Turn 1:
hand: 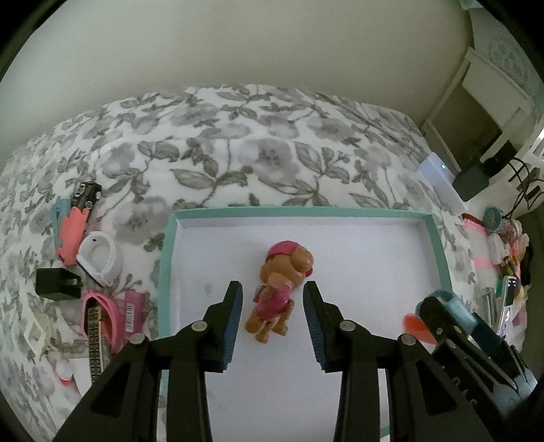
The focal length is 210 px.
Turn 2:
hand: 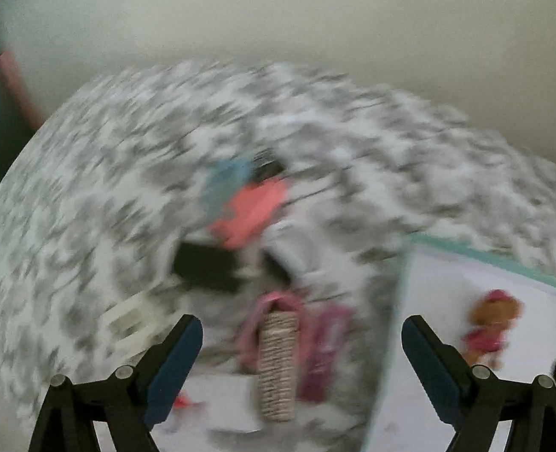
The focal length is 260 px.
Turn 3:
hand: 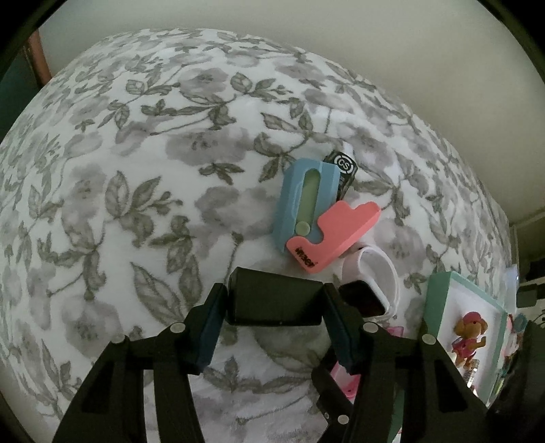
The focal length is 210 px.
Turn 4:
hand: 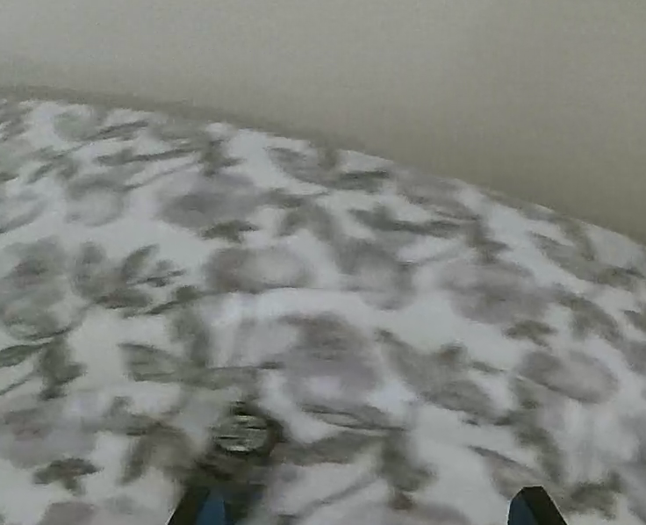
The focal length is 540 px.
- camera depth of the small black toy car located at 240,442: 0.244 metres
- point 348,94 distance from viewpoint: 0.434 metres
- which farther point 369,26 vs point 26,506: point 369,26
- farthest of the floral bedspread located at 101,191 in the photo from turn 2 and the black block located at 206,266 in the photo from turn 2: the floral bedspread
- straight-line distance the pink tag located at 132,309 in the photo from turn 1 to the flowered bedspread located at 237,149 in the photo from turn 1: 0.207 metres
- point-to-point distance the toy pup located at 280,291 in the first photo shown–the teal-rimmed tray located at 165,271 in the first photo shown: 0.094 metres
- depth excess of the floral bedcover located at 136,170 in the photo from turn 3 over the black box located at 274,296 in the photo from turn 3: 0.046 metres
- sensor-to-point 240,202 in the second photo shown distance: 0.220 metres
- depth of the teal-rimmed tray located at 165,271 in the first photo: 0.153 metres
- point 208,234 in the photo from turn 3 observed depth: 0.150 metres
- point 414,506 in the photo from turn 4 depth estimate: 0.252 metres
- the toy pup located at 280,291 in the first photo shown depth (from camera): 0.138 metres
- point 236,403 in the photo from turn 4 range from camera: 0.279 metres
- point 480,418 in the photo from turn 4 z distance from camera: 0.286 metres
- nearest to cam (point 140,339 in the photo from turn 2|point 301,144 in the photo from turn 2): point 140,339 in the photo from turn 2
